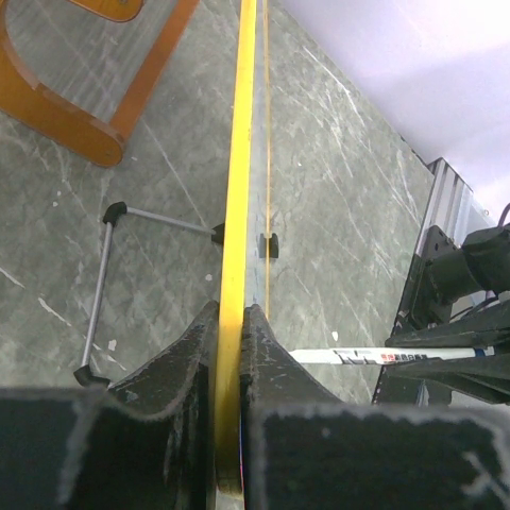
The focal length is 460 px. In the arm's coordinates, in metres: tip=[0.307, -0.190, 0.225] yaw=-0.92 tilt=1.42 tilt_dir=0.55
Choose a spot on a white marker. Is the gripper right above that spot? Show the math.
White marker: pixel (372, 355)
Where the gripper would land: (63, 409)
Error right in the image: about 0.141 m
Error up in the image: about 0.026 m
Image right, in the arm's axes = (cos(yaw), sin(yaw)) = (cos(-0.92), sin(-0.92)) = (0.606, -0.796)
Image up, in the arm's axes = (-sin(yaw), cos(yaw)) = (0.796, 0.606)
Move = error right * image right + error up * image up = 0.141 * (0.606, -0.796) + 0.026 * (0.796, 0.606) = (0.106, -0.096) m
Goal = tip + move = (0.307, -0.190) + (0.106, -0.096) = (0.413, -0.286) m
Length of the move = sqrt(0.106^2 + (-0.096)^2) = 0.143 m
Lined up (within 0.02 m)? 0.143 >= 0.02, so no
